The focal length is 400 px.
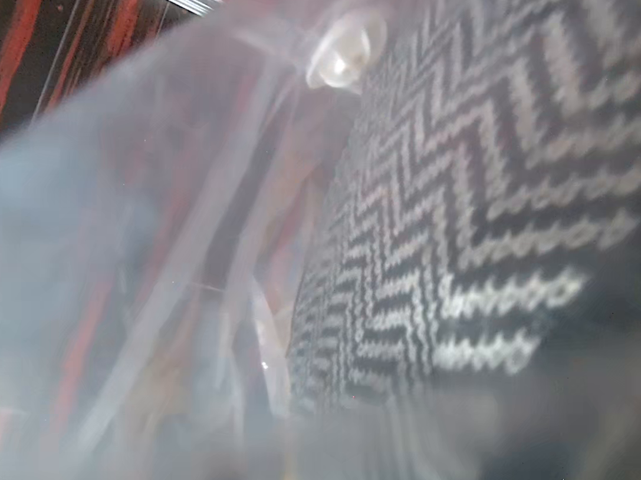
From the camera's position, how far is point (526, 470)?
0.074m

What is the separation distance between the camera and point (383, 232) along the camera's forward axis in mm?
135

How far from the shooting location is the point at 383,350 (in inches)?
4.76

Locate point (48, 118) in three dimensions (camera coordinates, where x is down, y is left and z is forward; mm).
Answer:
(-171, 408, 661)

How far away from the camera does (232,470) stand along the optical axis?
42.9 cm

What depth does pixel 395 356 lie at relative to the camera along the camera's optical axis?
0.114m

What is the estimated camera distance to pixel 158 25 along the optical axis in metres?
0.697

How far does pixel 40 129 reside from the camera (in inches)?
26.01

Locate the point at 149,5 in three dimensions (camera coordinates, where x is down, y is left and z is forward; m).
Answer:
(-0.355, 0.272, 0.694)

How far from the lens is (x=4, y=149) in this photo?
0.649m

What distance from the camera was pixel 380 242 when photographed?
134mm

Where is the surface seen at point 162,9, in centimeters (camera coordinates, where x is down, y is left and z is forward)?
(-35.2, 25.4, 69.9)
